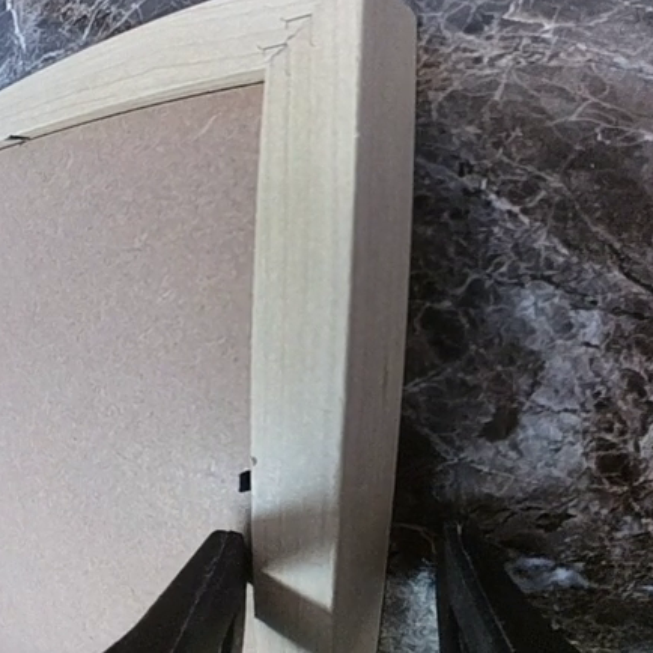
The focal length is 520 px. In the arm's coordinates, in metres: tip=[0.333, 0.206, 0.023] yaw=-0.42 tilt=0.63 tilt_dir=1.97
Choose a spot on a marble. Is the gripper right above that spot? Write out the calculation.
Marble: pixel (619, 393)
Where the gripper would land: (341, 553)
Error right in the image ≈ 0.048 m
Error up in the image ≈ 0.034 m
Image right, in the arm's axes = (cos(yaw), sin(yaw)) = (cos(-0.42), sin(-0.42)) = (0.913, -0.408)
Image up, in the arm's axes = (-sin(yaw), cos(yaw)) = (0.408, 0.913)
Move = error right * image right + error up * image up = 0.048 * (0.913, -0.408) + 0.034 * (0.408, 0.913) = (0.058, 0.011) m
Target = tip + move = (0.333, 0.206) + (0.058, 0.011) = (0.391, 0.217) m
Length of the move = sqrt(0.058^2 + 0.011^2) = 0.059 m
Lined up (within 0.02 m)? 0.059 >= 0.02, so no
